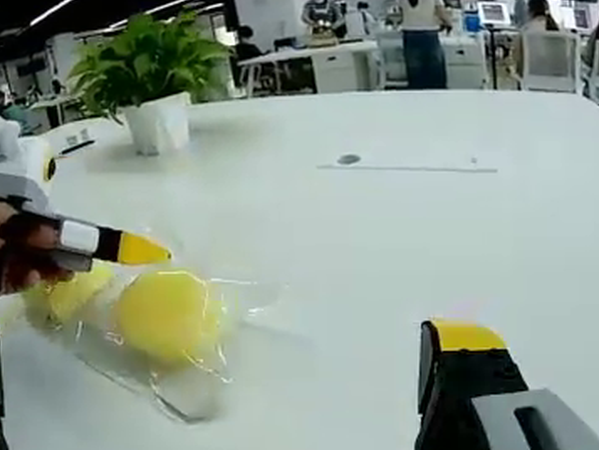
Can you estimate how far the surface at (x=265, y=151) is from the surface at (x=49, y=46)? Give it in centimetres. 628.7
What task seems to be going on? Handling yellow items in clear plastic
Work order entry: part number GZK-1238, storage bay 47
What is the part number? The part number is GZK-1238.
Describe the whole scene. A white table stands in a busy office, with a leafy plant in a white pot near its far left side. Yellow rounded items in clear plastic lie at the left, near a yellow-tipped black gripper finger, and another yellow-tipped finger is at the lower right. People, desks and white chairs are visible in the background.
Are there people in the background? Yes, several people can be seen in the background.
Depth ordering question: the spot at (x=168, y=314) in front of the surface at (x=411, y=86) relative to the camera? yes
